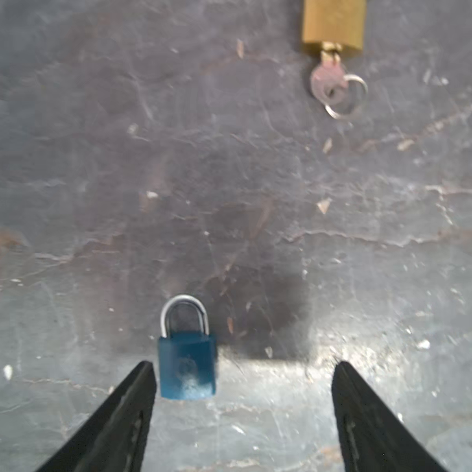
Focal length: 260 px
From the end effector fingertips to the small blue padlock it is 1.2in.
